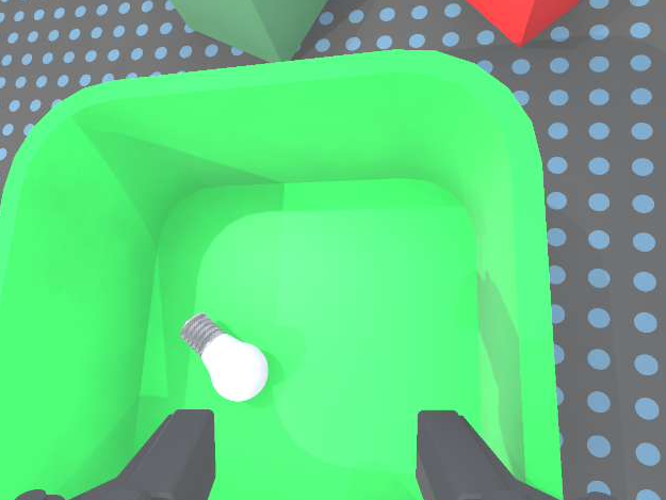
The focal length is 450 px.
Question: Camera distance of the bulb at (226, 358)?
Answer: 16.9 cm

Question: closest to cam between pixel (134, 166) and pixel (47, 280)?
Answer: pixel (47, 280)

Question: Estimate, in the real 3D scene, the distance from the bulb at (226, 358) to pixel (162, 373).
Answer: 4.6 cm

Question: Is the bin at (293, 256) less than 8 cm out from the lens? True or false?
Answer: false

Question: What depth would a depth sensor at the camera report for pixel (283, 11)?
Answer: 19.7 cm

